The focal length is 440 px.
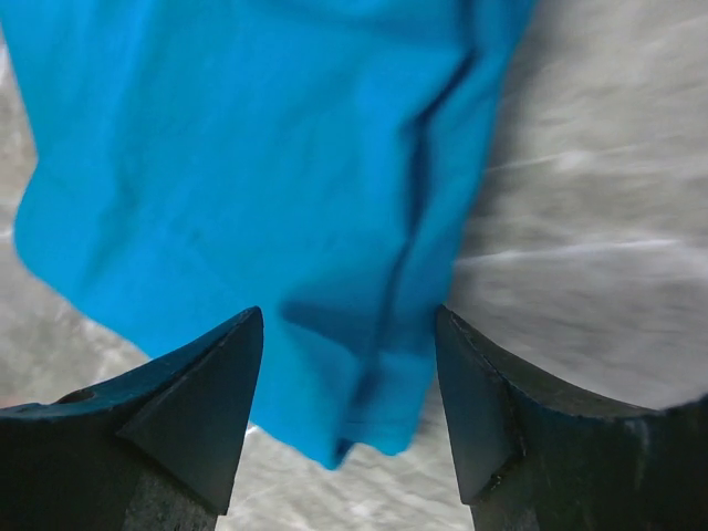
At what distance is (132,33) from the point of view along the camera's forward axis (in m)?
0.164

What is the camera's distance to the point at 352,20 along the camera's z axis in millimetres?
124

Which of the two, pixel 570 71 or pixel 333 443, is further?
pixel 333 443

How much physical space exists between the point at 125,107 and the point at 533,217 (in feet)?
0.540

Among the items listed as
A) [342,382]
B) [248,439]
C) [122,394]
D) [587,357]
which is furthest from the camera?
[248,439]

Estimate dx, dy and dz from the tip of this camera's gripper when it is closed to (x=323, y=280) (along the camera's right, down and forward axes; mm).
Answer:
(-9, -12, 6)

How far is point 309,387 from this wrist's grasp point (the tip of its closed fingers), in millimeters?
39

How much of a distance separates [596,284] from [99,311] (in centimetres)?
22.5

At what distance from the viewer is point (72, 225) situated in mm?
219

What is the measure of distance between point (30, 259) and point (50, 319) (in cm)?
12.4

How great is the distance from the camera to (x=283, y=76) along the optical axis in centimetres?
14.1

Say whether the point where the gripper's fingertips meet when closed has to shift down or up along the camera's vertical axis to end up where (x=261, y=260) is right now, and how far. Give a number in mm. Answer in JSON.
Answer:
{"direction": "up", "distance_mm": 20}

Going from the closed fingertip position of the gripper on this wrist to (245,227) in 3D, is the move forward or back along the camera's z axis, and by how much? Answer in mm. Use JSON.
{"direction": "forward", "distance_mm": 20}

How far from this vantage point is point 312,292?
159 millimetres

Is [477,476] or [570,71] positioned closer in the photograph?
[477,476]

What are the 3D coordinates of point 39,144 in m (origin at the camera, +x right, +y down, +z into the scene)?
(-0.167, -0.061, 0.222)

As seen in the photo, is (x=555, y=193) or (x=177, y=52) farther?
(x=177, y=52)

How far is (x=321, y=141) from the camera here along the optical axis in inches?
5.60

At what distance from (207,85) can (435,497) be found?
19.8 cm

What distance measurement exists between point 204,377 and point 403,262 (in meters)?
0.070

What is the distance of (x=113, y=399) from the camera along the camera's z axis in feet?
0.232

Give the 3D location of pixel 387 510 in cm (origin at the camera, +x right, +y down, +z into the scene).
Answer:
(1.2, 12.4, 21.6)

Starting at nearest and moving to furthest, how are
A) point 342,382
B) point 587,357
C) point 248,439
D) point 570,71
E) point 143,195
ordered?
point 570,71 < point 587,357 < point 342,382 < point 143,195 < point 248,439

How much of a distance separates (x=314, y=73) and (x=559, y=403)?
0.115 meters

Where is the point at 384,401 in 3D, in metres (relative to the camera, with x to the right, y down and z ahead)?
(0.008, 0.054, 0.169)

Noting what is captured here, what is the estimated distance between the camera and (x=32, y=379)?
1.324 feet

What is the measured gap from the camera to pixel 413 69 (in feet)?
0.390
